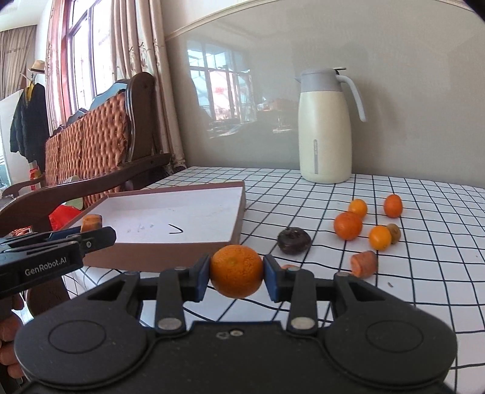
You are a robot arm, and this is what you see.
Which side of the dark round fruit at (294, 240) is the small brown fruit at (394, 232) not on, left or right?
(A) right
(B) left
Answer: B
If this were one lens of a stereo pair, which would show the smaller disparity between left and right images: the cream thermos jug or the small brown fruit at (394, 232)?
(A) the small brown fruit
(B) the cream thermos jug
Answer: B
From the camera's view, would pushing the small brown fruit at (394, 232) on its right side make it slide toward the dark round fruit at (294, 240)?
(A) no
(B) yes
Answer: B
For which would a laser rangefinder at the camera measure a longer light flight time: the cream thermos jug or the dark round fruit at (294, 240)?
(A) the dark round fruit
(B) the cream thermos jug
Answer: B
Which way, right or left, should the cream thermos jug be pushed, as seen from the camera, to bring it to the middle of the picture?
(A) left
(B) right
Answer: A
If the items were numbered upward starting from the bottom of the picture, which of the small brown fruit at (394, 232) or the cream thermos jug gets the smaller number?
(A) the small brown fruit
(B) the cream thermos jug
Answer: A
